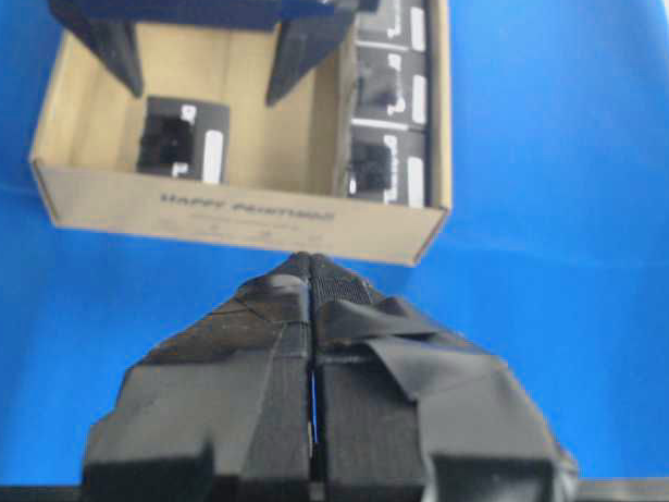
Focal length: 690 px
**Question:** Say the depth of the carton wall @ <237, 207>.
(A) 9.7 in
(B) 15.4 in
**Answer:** (B) 15.4 in

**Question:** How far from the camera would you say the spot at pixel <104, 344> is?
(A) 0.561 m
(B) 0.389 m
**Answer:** (B) 0.389 m

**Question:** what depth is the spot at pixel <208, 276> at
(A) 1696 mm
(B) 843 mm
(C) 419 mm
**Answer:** (C) 419 mm

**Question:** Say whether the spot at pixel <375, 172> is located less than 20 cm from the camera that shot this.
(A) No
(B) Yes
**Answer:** (A) No

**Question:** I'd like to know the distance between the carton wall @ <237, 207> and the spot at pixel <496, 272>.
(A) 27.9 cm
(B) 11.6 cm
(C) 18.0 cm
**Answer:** (C) 18.0 cm

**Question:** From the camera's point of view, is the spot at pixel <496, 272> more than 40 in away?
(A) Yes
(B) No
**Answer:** (B) No

